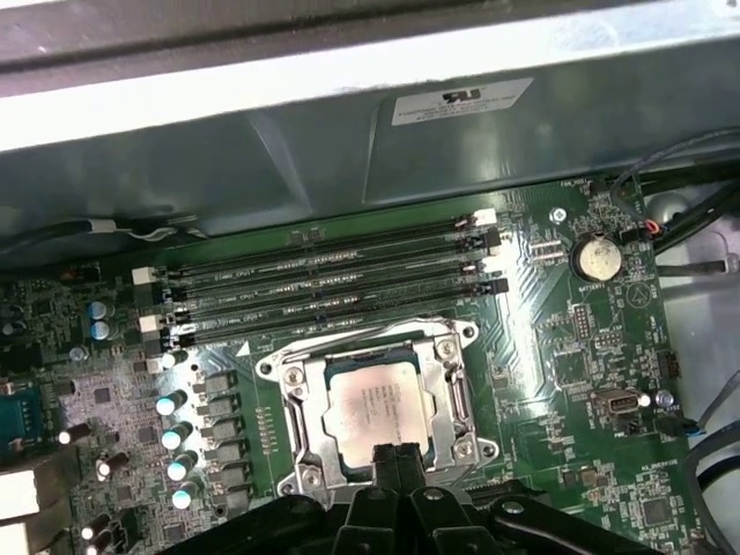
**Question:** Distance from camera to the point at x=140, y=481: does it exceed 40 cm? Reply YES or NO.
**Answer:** NO

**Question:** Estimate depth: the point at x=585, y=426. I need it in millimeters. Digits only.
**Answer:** 217

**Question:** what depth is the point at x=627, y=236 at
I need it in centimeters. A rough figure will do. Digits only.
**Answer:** 22

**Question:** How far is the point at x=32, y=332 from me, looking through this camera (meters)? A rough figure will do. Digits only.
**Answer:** 0.21

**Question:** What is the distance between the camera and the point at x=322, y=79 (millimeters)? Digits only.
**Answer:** 64

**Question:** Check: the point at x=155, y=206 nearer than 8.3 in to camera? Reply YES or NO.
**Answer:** YES

